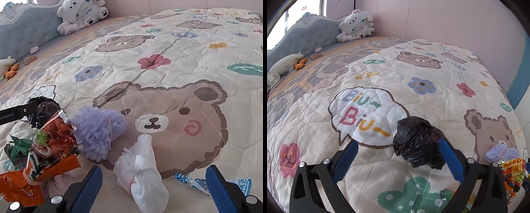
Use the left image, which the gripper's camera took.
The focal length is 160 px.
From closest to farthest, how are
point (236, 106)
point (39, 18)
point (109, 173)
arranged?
point (109, 173), point (236, 106), point (39, 18)

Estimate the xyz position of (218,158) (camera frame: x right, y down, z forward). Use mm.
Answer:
(94, 56, 149)

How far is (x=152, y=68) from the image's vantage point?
1.177 ft

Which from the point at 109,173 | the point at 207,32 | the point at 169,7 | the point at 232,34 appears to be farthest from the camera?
the point at 169,7

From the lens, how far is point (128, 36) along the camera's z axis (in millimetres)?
680

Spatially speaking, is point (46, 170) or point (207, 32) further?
point (207, 32)

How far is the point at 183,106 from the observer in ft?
0.739

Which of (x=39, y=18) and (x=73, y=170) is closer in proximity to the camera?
(x=73, y=170)

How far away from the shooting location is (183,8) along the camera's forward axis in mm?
1267

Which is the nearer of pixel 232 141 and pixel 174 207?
pixel 174 207

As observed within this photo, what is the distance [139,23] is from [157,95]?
87.0 cm

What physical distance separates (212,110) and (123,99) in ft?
0.491

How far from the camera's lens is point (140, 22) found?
1013 mm

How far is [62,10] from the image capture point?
62.80 inches

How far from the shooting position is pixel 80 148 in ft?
0.538

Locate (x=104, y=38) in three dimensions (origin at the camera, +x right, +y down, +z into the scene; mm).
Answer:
(-148, -348, 764)

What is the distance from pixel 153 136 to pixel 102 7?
6.689 ft

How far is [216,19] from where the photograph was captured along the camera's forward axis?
775 millimetres

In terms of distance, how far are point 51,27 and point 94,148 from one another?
209.9cm

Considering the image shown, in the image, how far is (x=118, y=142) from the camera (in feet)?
0.673

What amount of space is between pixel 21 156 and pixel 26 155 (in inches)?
0.48

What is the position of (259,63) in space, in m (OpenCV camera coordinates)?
(0.300, -0.117, 0.287)

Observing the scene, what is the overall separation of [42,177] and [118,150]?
0.325 ft
